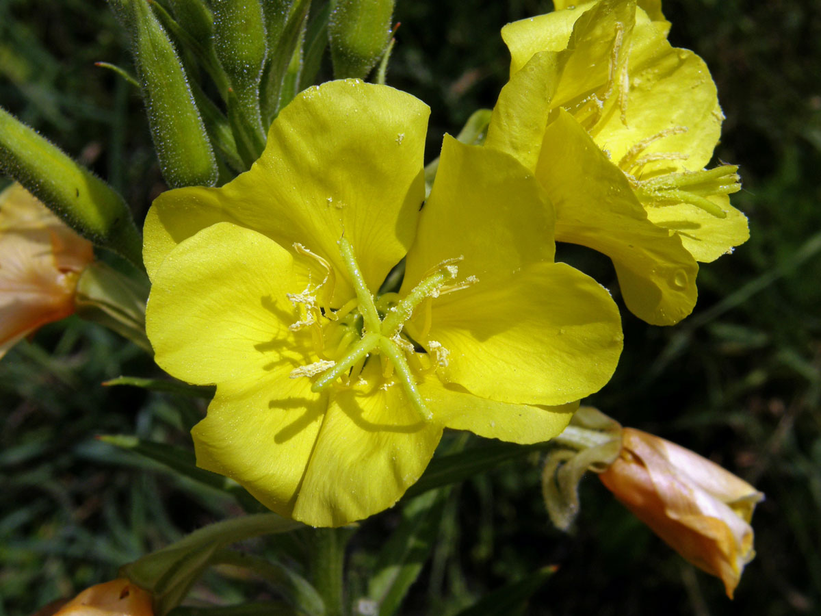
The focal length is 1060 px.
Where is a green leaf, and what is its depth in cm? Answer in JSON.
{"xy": [184, 465], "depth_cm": 12.9}
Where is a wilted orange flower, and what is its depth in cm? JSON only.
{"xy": [687, 504], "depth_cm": 12.4}
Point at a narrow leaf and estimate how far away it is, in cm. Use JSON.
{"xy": [164, 386], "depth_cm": 11.6}
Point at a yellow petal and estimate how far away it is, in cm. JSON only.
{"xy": [319, 181], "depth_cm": 10.6}
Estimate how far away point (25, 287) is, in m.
0.126
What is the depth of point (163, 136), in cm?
11.0
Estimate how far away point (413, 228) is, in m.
0.110
